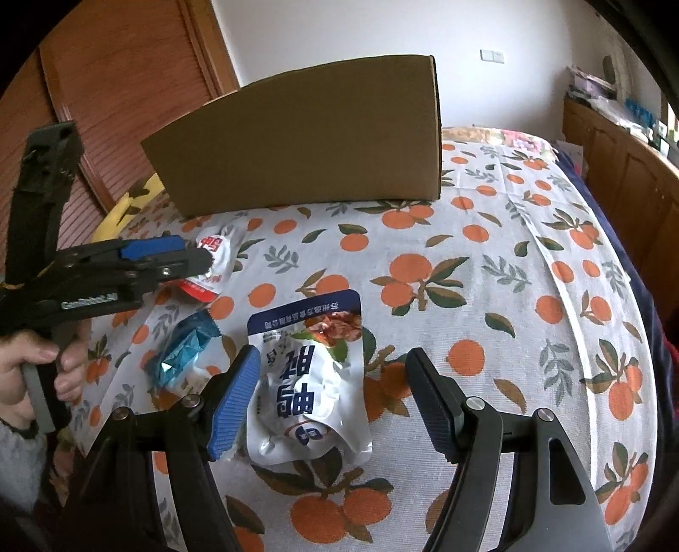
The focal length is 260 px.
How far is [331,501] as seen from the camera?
0.08m

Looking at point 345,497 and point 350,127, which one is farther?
point 350,127

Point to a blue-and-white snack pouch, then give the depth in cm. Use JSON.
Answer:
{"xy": [310, 378], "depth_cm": 10.8}

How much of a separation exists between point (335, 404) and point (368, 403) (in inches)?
0.79

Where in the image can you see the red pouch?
[212, 259]

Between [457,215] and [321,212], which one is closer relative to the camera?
[457,215]

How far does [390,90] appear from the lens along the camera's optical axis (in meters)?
0.14

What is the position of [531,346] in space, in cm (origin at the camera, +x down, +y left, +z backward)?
(3.5, -10.7, -10.8)

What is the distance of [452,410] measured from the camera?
0.226 ft

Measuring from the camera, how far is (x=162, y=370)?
0.13 m

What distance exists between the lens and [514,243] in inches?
6.20

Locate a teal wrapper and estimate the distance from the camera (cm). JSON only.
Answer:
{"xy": [183, 353], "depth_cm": 14.2}

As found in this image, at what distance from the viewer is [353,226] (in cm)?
20.6

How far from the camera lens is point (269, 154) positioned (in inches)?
8.04

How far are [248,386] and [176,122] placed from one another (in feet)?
0.80

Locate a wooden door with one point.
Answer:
(106, 98)

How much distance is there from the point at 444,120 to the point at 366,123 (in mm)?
1906

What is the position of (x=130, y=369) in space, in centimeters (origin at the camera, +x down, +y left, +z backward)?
(7.0, 16.1, -15.3)

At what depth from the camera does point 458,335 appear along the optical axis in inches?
4.94

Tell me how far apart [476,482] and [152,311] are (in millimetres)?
247

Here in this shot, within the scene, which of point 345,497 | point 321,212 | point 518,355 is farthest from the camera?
point 321,212
